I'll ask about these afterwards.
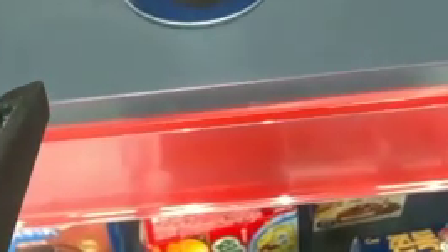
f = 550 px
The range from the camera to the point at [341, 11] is 0.230m.
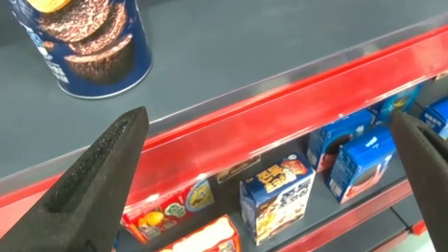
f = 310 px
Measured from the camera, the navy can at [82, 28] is 0.180m away.
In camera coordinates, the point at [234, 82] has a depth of 0.222m.
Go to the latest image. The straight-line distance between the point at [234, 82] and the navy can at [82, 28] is 0.098m.
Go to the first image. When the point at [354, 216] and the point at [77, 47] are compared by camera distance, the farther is the point at [354, 216].
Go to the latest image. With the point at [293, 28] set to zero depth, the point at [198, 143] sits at -0.052m.
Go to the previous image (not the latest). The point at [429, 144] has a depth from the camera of 0.210m.
